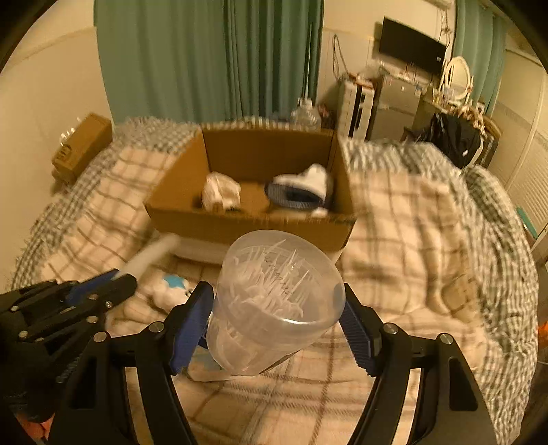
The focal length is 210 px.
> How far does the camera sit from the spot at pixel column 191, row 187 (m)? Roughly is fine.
0.30
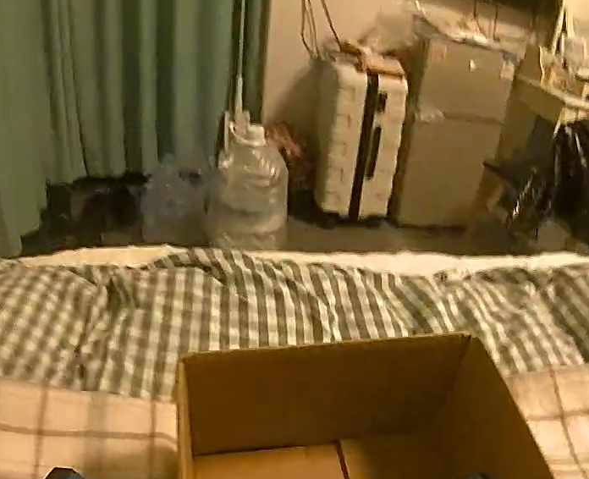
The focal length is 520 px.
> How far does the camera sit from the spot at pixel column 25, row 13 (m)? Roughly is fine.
1.67
